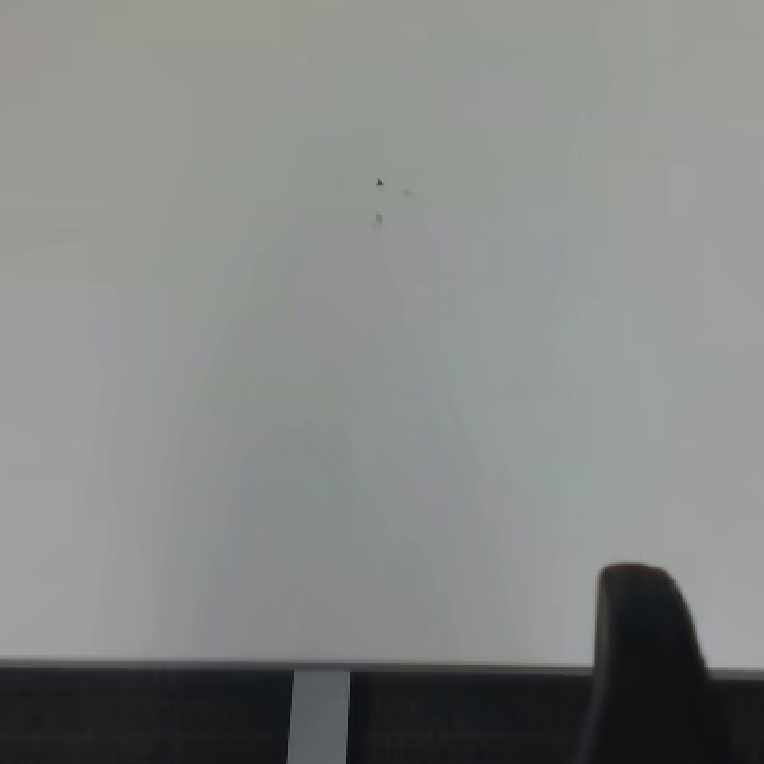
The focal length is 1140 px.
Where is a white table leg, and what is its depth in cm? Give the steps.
Position in the image: (319, 738)
Edges: (289, 746), (347, 748)
Size in pixels = √((347 − 289)² + (748 − 746)²) = 58 px
Physical size ≈ 6.1 cm
Distance from the camera = focal length × physical size ÷ size in pixels = 1140 × 6.1 ÷ 58 = 119.9 cm
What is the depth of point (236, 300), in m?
0.542
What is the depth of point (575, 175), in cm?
57.2
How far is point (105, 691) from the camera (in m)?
1.250
